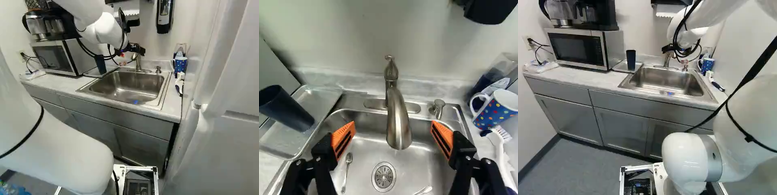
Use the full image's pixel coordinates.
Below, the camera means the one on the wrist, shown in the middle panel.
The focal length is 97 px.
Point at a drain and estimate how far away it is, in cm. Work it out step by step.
Pixel: (383, 177)
Edges: (371, 177), (395, 177)
Size in the image = 395 - 371 = 24 px
Physical size ≈ 11.4 cm
Depth = focal length · physical size / size in the image = 97 · 11.4 / 24 = 46.1 cm
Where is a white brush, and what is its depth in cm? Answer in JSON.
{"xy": [498, 152], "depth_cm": 30.0}
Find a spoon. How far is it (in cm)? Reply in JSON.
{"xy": [347, 170], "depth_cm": 46.1}
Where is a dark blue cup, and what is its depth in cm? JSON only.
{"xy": [284, 107], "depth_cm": 28.2}
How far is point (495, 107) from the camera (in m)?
0.287
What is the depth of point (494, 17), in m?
0.185
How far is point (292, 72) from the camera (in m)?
0.489
